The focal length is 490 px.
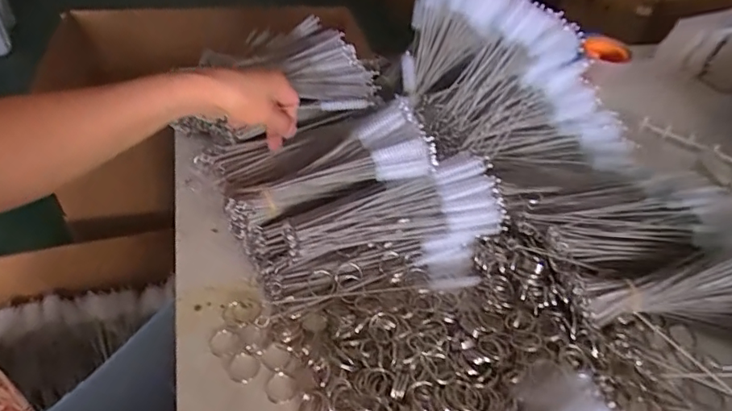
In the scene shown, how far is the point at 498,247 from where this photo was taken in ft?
1.59

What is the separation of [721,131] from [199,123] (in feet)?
2.27

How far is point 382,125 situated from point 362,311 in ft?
0.63

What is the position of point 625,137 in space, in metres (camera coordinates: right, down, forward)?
(0.310, -0.082, 0.591)

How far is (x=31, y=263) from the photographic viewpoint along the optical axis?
839mm

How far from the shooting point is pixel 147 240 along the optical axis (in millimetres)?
872

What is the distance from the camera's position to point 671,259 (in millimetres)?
456

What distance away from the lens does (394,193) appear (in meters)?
0.48

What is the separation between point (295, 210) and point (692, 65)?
2.333 feet

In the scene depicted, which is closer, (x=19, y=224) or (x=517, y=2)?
(x=517, y=2)

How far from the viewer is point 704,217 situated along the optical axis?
47.6 cm

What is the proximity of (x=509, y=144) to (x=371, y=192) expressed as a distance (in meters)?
0.23

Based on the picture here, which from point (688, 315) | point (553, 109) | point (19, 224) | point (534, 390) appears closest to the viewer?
point (534, 390)

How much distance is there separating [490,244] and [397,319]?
13.0 cm

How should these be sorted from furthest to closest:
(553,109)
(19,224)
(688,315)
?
1. (19,224)
2. (553,109)
3. (688,315)

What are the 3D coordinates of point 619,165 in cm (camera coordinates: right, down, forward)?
(29.0, -4.6, 56.5)

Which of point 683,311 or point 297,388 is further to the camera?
point 683,311

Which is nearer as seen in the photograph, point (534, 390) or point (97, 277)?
point (534, 390)

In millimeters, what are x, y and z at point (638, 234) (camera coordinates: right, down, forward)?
(264, 28, 480)

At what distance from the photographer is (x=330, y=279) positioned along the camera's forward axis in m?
0.45

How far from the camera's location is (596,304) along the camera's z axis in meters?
0.42

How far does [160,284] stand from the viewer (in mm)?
877

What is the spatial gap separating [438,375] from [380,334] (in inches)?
2.23
